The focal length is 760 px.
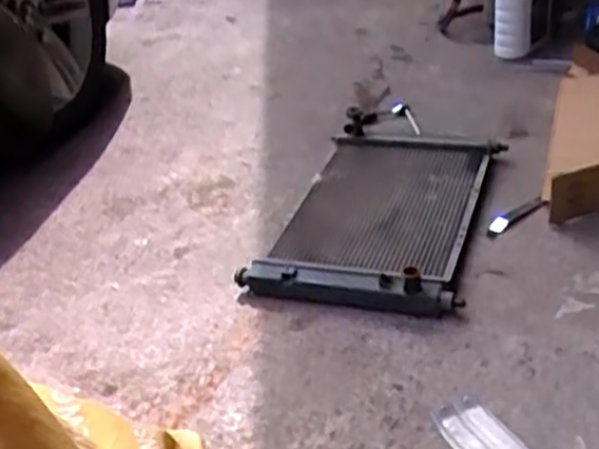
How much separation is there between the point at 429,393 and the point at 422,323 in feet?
0.524

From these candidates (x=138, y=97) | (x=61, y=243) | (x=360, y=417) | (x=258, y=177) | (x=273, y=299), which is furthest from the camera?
(x=138, y=97)

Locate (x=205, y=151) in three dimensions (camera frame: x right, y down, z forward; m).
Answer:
(-0.240, -0.187, 1.960)

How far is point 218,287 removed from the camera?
1.442m

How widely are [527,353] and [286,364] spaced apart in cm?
39.1

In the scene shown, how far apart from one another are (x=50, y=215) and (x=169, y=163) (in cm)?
33.6

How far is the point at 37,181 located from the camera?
176.4 centimetres

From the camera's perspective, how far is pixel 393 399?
3.819 ft

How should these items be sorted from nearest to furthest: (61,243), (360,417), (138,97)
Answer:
(360,417) → (61,243) → (138,97)

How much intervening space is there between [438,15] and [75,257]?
1.520 m

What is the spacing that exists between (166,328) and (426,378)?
0.472 meters

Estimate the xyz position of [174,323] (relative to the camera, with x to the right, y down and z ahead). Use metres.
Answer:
(-0.223, 0.176, 1.376)

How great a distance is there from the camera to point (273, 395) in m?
1.209

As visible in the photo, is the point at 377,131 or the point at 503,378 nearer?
the point at 503,378

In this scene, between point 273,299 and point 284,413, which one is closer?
point 284,413

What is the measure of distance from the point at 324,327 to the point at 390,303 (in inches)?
4.82

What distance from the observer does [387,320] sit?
1302 millimetres

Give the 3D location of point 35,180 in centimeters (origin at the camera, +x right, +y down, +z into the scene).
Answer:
(-59.9, -9.9, 176.1)

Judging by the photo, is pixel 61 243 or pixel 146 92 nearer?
pixel 61 243

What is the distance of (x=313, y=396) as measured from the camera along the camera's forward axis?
119.8 centimetres

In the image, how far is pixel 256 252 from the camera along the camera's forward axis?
1.540 meters

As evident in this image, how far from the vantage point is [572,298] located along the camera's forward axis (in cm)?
129.3

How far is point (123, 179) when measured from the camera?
184.6cm
